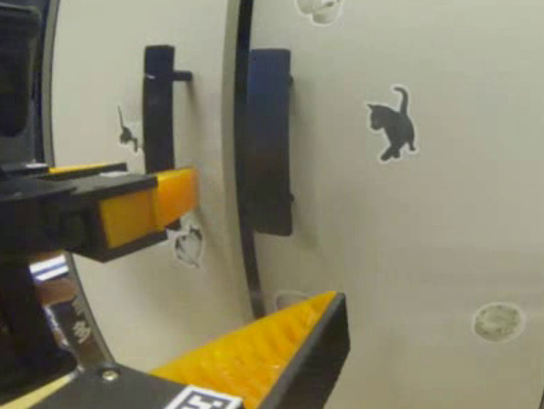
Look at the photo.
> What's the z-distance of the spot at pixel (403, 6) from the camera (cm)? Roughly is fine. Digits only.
26
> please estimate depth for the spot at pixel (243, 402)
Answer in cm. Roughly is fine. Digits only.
10
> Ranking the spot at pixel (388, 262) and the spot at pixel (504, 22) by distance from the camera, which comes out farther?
spot at pixel (388, 262)
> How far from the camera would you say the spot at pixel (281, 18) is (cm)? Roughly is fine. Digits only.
30
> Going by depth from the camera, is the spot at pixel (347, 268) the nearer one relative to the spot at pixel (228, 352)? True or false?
false
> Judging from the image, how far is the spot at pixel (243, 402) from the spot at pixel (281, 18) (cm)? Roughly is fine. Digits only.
29
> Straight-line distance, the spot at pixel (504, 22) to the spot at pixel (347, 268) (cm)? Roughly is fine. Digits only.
24
